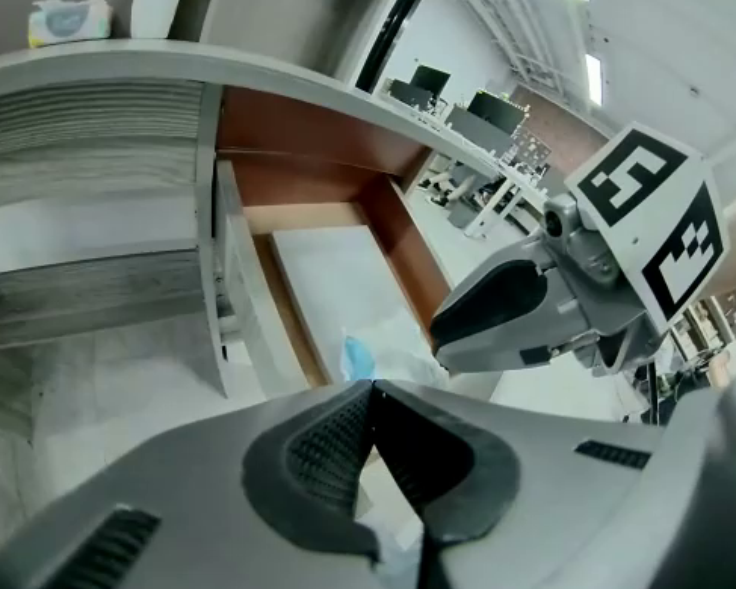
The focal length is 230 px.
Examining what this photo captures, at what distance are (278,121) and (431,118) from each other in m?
2.753

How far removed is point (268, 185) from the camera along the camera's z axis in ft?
0.603

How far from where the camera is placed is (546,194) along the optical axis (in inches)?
58.11

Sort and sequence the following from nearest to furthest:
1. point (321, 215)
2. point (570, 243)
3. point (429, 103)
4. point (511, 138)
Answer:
point (570, 243), point (321, 215), point (511, 138), point (429, 103)

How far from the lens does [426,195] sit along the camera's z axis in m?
2.402

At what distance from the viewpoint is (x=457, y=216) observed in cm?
214.9

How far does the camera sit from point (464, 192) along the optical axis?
2287mm

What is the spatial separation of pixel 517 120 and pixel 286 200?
242.1 centimetres

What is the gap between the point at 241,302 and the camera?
13.6 cm

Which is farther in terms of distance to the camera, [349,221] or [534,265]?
[349,221]

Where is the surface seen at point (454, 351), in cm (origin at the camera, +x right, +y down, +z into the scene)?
(5.8, 3.9, 14.7)

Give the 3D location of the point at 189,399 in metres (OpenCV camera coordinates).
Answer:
(-0.488, 0.299, 0.515)

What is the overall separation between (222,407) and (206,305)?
480 mm

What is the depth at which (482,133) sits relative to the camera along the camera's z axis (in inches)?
67.63

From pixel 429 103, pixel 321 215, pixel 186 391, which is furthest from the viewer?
pixel 429 103

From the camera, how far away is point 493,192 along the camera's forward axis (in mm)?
2367

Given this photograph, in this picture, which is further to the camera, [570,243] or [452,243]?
[452,243]

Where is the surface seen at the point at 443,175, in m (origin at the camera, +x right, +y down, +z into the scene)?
(0.950, -1.478, 2.540)

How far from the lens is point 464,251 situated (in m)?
1.982

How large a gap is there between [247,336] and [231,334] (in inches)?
8.87

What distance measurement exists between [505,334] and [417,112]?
2.967 m

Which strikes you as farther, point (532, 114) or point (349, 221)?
point (532, 114)

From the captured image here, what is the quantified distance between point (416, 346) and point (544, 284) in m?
0.113
